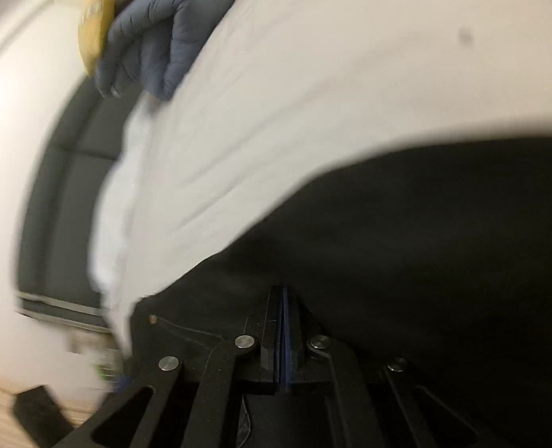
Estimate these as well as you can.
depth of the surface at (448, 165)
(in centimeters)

8.4 cm

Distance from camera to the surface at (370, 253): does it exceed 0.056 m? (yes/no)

yes

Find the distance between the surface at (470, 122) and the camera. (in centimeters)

7.8 cm

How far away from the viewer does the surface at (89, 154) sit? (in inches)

51.2 in

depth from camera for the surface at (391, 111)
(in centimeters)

11.1 cm

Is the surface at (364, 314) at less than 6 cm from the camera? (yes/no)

no

